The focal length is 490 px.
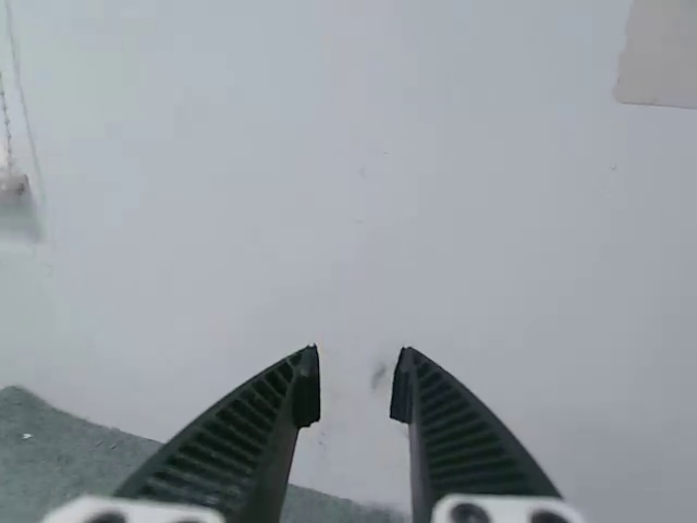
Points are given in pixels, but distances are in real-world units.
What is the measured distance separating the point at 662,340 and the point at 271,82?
0.302 meters

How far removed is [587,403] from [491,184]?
165 mm

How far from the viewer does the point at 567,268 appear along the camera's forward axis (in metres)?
0.315

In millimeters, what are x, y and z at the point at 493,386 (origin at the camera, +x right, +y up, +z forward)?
(107, -93, 356)

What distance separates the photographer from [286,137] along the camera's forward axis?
347 millimetres

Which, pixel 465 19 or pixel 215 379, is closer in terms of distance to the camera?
pixel 465 19

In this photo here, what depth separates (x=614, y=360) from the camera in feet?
1.062

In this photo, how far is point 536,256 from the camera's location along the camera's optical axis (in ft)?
1.047

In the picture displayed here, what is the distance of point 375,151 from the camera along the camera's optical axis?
1.084 feet

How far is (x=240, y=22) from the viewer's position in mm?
329

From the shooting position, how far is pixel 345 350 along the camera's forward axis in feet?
1.264

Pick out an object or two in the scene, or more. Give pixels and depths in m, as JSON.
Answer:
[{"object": "pale wall", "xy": [349, 163], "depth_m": 0.339}]

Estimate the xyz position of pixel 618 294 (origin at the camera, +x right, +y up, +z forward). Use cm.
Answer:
(17.1, -2.4, 31.0)

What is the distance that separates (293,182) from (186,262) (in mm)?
120

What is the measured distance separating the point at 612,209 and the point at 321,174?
0.185m

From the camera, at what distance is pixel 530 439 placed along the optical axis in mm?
359

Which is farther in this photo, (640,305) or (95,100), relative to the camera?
(95,100)

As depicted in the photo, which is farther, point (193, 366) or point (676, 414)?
point (193, 366)
